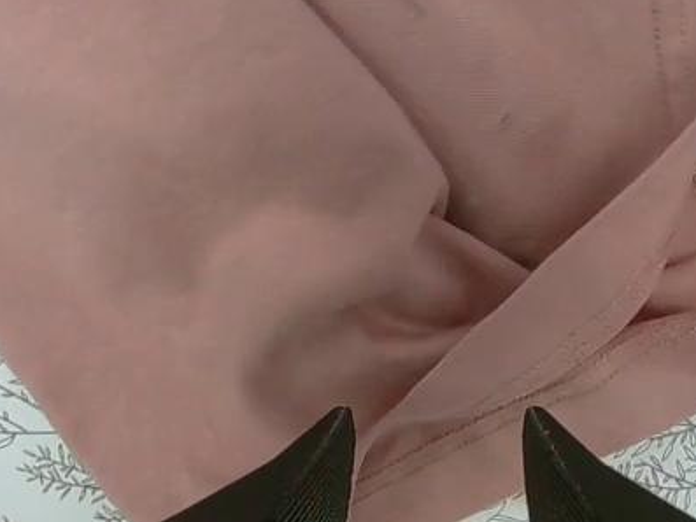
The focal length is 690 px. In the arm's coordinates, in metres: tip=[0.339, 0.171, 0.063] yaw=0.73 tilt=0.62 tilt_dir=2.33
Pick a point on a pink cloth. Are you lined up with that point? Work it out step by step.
Pink cloth: pixel (432, 169)
Going straight down, the gripper lands at: (438, 390)
Error right in the image ~ -0.001 m
Error up in the image ~ 0.052 m
Image right, in the arm's axes = (cos(yaw), sin(yaw)) = (cos(0.73), sin(0.73)) = (0.745, 0.667)
Image up, in the arm's axes = (-sin(yaw), cos(yaw)) = (-0.667, 0.745)
Move = error right * image right + error up * image up = -0.001 * (0.745, 0.667) + 0.052 * (-0.667, 0.745) = (-0.035, 0.038) m
Goal = tip + move = (0.339, 0.171) + (-0.035, 0.038) = (0.304, 0.209) m
Length of the move = sqrt((-0.035)**2 + 0.038**2) = 0.052 m
Lined up (within 0.02 m)? 0.052 >= 0.02, so no
